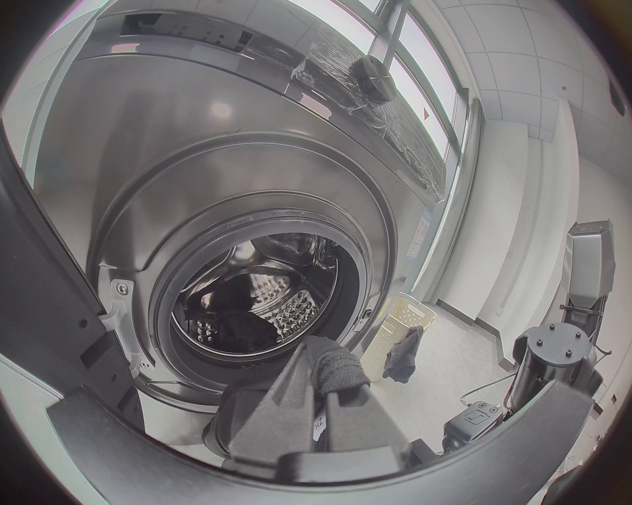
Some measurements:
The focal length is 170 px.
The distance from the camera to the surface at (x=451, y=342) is 117 centimeters.
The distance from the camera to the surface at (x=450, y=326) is 147 centimeters.
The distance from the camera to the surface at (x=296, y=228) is 18 centimeters.
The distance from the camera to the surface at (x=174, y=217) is 11 centimeters.
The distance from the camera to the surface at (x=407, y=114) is 19 centimeters.
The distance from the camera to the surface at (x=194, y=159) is 10 centimeters.
